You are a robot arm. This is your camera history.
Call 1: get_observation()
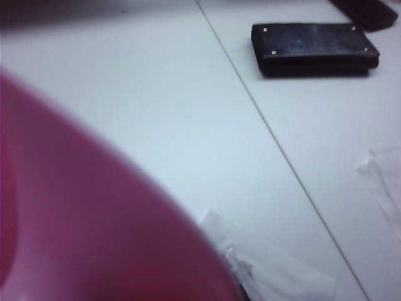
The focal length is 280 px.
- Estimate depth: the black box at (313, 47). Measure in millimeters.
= 411
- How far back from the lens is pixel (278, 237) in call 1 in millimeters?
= 281
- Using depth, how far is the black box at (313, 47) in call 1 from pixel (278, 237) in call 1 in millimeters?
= 280
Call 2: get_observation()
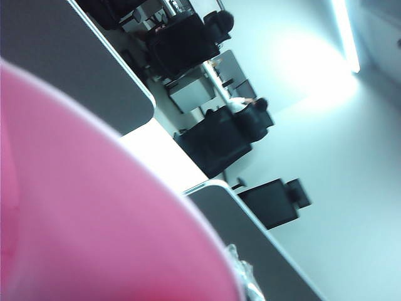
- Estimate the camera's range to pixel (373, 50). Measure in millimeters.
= 4338
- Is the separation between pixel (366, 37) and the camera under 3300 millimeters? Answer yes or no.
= No
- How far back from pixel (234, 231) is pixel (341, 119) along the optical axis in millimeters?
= 3497
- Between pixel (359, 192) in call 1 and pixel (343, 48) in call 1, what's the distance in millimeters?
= 216
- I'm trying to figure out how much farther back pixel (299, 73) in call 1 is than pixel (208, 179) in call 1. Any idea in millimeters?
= 108
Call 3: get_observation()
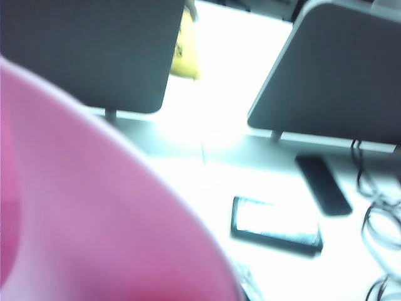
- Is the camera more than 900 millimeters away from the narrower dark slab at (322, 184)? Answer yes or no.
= No
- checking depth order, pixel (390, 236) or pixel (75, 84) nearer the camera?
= pixel (75, 84)
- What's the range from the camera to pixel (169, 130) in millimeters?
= 664
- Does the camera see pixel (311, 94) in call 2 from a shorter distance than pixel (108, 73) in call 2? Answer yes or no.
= No
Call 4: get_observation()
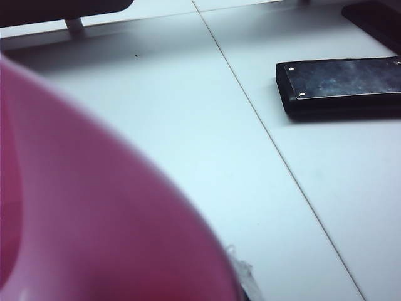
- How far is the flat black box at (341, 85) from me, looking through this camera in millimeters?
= 349
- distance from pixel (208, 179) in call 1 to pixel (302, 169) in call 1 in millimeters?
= 110
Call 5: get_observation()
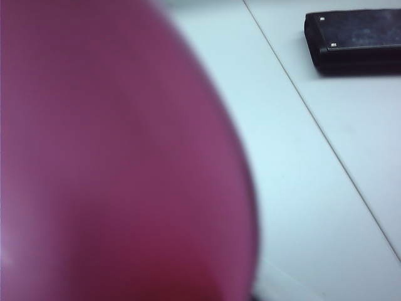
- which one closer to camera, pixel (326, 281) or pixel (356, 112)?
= pixel (326, 281)
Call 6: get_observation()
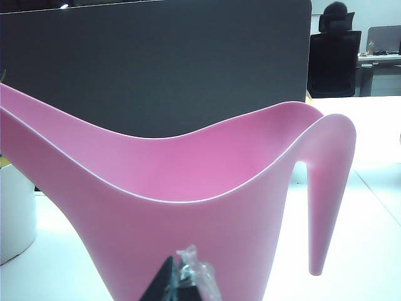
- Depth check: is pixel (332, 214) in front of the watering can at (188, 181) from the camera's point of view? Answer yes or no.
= Yes
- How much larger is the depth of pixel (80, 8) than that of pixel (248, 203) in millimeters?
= 392
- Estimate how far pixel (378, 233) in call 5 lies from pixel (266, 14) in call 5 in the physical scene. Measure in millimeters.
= 306
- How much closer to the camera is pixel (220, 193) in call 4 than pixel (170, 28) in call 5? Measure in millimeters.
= 100
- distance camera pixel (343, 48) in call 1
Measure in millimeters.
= 412
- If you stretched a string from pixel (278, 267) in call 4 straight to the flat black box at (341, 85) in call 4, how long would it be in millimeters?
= 234
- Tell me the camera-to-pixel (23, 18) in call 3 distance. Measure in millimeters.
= 433
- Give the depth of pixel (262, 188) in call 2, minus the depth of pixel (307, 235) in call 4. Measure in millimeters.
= 2809
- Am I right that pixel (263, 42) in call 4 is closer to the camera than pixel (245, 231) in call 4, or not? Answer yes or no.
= No
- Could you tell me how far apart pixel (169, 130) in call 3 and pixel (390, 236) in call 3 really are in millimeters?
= 551
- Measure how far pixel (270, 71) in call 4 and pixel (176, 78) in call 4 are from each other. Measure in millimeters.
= 134
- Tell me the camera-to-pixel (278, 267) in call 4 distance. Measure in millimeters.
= 235
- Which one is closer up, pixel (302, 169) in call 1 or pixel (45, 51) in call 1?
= pixel (302, 169) in call 1
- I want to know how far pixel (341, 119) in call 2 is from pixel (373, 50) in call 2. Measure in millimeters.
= 1197
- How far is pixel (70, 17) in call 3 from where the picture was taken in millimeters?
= 441
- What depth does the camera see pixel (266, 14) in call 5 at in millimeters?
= 391
